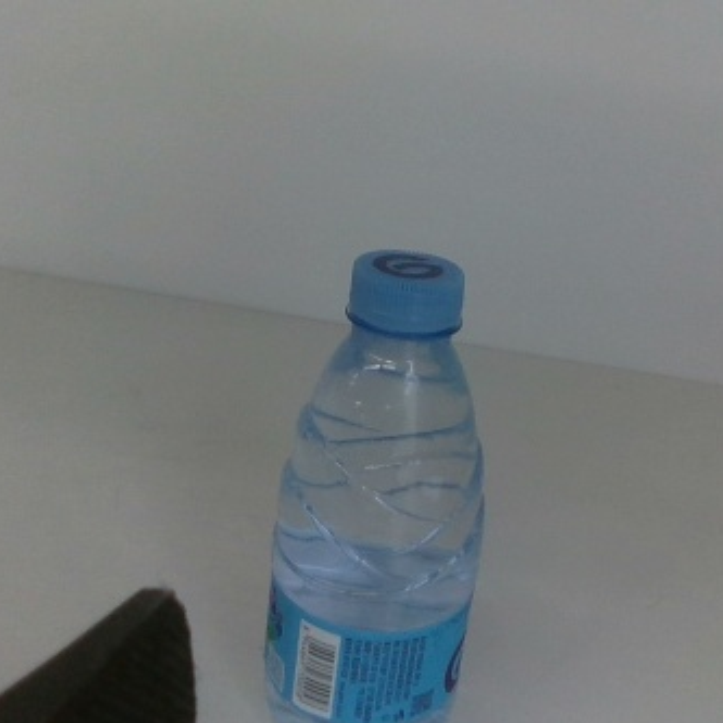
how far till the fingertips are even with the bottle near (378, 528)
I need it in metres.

Still 0.144 m.

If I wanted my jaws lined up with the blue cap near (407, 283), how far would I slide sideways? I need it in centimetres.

It comes to 1.6 cm left.

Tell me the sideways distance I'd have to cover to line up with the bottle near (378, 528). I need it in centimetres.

For the bottle near (378, 528): 2.4 cm left.

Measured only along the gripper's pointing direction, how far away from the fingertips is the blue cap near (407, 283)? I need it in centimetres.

Looks like 15.8 cm.

